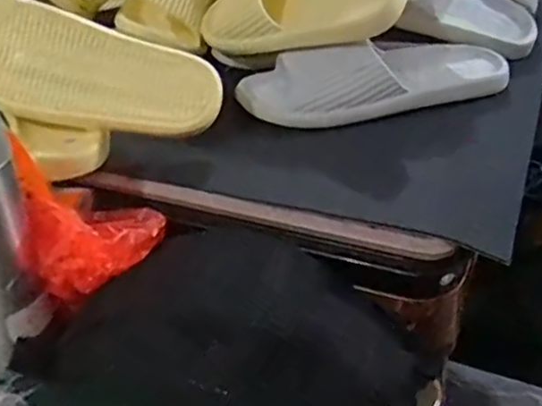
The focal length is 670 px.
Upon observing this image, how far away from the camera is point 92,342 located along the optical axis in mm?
521

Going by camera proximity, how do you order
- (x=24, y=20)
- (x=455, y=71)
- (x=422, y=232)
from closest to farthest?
(x=422, y=232) → (x=24, y=20) → (x=455, y=71)

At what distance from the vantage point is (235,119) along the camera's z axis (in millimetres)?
640

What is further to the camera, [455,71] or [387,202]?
[455,71]

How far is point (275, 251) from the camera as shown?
54.8cm

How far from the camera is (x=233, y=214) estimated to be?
555 millimetres

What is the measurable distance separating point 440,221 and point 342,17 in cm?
22.3

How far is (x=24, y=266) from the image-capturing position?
0.521 m

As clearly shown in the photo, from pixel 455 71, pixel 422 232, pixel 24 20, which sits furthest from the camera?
pixel 455 71

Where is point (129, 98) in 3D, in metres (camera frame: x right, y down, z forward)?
(-0.128, -0.095, 0.611)

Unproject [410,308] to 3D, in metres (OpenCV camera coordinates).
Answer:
(0.111, 0.083, 0.530)

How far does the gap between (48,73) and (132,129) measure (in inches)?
3.51

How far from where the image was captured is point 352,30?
2.050 ft

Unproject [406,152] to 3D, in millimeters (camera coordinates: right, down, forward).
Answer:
(123, -46, 596)

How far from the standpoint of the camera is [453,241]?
0.502m

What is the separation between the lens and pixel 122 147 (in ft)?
2.253

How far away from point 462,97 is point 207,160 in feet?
0.860

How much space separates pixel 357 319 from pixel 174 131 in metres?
0.237

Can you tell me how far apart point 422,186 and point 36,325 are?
1.073ft

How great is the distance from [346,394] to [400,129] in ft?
0.855

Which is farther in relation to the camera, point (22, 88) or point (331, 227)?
point (22, 88)

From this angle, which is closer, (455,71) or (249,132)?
(249,132)

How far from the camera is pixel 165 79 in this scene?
602mm
